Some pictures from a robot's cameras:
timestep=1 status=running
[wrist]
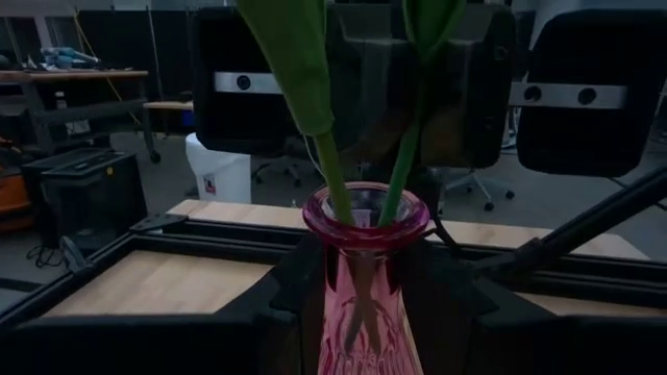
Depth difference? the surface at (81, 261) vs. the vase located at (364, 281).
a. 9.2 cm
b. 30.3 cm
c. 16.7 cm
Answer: b
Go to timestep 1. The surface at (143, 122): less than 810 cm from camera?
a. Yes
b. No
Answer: a
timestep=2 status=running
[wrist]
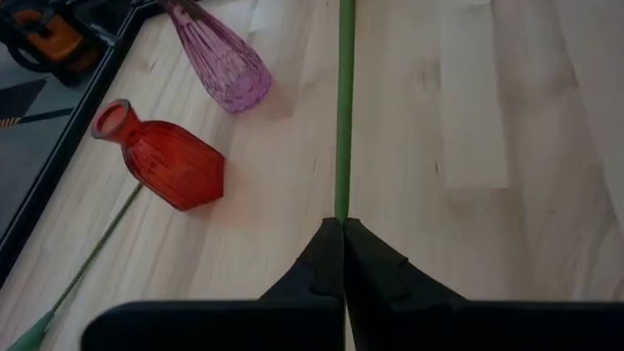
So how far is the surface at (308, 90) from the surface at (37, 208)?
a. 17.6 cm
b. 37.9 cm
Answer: b
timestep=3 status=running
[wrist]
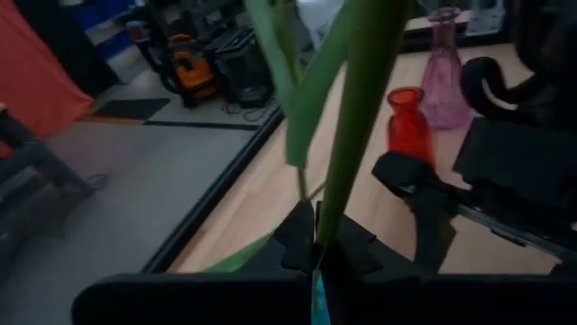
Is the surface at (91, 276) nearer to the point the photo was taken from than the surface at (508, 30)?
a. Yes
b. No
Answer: b
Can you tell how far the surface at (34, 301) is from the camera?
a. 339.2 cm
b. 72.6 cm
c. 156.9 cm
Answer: c
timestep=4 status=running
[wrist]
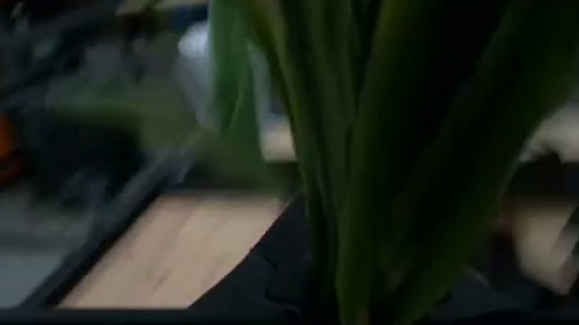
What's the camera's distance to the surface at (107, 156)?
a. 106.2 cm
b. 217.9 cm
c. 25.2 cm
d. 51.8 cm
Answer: b
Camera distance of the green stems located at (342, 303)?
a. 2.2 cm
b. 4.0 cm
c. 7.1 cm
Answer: c
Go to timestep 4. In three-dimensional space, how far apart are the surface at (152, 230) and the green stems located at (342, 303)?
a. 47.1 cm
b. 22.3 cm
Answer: a
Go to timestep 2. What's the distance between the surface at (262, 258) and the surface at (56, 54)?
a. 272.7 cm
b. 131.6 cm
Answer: a
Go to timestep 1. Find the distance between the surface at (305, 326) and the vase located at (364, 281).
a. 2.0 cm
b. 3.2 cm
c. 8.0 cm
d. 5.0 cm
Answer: b
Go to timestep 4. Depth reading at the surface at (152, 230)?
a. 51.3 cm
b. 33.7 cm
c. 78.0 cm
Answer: a
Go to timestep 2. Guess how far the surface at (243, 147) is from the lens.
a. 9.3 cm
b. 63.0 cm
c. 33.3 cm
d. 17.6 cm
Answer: c
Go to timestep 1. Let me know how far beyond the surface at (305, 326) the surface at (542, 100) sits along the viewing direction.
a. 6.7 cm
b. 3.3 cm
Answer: a
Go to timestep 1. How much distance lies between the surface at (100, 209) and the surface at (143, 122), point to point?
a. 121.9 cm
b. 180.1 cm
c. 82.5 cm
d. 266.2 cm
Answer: b
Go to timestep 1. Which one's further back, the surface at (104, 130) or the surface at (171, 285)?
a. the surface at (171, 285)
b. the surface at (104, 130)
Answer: b
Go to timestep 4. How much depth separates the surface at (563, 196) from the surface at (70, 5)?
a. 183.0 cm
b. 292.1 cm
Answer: b
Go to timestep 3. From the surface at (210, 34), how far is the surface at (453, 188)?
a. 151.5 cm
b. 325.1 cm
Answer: b
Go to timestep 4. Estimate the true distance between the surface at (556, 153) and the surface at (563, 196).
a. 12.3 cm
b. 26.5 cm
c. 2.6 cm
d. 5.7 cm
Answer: d
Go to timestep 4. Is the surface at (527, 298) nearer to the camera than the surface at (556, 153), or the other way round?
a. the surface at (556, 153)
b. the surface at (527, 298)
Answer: b
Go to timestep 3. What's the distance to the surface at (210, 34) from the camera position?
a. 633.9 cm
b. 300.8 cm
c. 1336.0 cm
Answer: b
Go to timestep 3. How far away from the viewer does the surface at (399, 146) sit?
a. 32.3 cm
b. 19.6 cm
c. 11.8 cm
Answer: a
